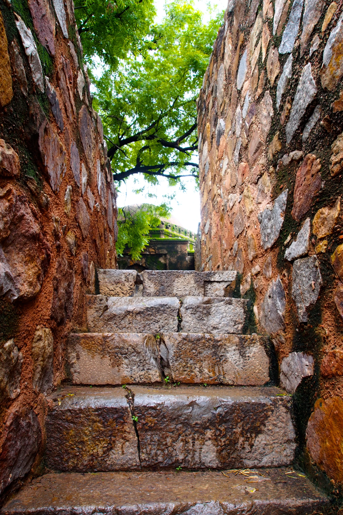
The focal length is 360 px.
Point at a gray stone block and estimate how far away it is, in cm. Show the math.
Location: (214, 426)
Edges: (137, 423), (293, 431)
Apparent size = sqrt((293 - 137)^2 + (431 - 423)^2) = 156 px
Real size: about 63.2 cm
Depth = focal length * real size / apparent size = 360 * 63.2 / 156 = 145.8 cm
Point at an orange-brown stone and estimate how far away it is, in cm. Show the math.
Location: (306, 185)
Edges: (298, 220), (313, 154)
Apparent size = sqrt((313 - 298)^2 + (220 - 154)^2) = 68 px
Real size: about 27.7 cm
Depth = focal length * real size / apparent size = 360 * 27.7 / 68 = 146.6 cm
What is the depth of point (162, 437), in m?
1.422
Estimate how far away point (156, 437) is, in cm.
142.1
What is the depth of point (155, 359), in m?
1.707
